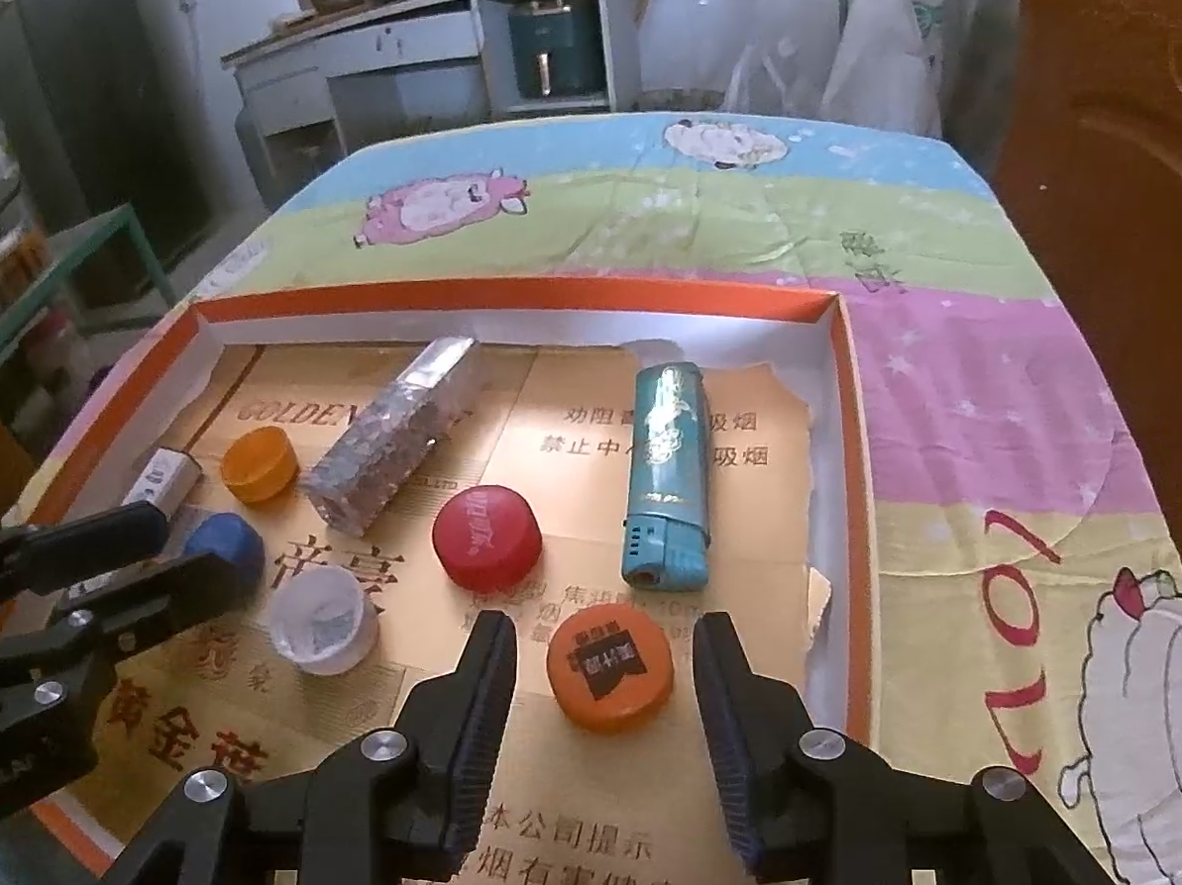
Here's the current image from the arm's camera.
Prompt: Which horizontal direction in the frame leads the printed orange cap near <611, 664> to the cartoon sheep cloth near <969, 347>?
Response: Right

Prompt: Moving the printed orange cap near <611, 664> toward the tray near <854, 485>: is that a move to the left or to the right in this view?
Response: Right

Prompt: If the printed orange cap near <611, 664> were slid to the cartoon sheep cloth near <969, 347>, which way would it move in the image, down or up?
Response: Up

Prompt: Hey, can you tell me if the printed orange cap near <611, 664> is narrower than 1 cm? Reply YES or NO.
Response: NO

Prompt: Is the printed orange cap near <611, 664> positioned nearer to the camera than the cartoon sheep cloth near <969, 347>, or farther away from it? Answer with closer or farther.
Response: Closer

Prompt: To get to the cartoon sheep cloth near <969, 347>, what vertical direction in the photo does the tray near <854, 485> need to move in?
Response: Up

